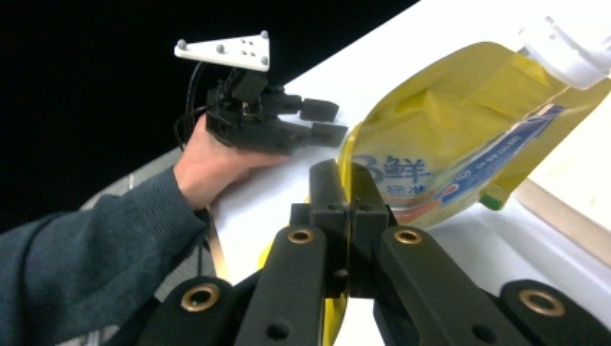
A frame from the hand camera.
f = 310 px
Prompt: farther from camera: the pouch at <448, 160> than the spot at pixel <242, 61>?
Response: no

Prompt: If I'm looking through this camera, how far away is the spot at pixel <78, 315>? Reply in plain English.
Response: Seen from the camera, the spot at pixel <78, 315> lies at a depth of 317 mm.

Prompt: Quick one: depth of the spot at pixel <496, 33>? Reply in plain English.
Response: The spot at pixel <496, 33> is at a depth of 358 mm.

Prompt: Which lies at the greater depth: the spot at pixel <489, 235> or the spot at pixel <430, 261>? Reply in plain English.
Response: Comparing how far the spot at pixel <489, 235> and the spot at pixel <430, 261> are from the camera, the farther is the spot at pixel <489, 235>.

